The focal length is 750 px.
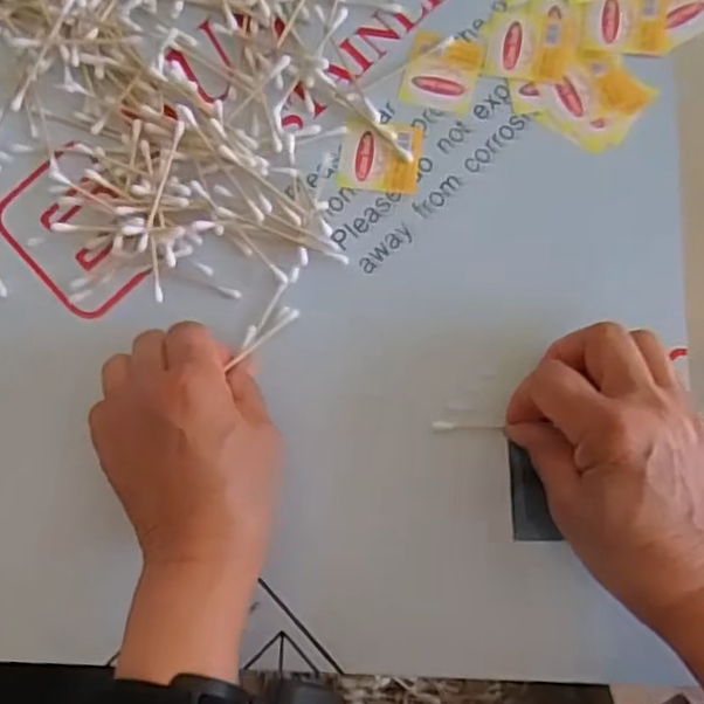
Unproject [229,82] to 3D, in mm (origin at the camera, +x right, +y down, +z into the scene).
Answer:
(-69, -152, 424)

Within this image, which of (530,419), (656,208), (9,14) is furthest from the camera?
(9,14)

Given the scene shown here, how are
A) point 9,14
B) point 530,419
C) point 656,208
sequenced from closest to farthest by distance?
point 530,419 → point 656,208 → point 9,14

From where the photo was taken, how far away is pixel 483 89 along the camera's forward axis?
1.359 ft

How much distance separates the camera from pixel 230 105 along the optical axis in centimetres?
41.8

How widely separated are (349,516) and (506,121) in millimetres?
228

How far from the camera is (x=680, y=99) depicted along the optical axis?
1.315 feet

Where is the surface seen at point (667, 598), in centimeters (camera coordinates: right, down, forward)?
(12.3, 9.6, 29.3)

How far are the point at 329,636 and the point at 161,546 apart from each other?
10.1 centimetres

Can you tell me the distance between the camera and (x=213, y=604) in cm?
29.8

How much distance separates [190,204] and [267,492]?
6.35 inches

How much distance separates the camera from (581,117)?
0.406 metres

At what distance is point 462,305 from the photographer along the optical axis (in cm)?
39.8

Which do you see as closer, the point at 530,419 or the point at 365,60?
the point at 530,419

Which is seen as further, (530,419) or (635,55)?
(635,55)

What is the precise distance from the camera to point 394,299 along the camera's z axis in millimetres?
398

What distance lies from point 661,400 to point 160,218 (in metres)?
0.261

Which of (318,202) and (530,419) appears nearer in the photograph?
(530,419)

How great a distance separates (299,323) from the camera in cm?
39.4

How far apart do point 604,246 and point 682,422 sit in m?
0.115

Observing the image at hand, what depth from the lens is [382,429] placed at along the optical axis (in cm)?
38.7

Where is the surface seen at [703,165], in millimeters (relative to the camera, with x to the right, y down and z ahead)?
(185, -98, 395)

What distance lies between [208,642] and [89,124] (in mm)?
288
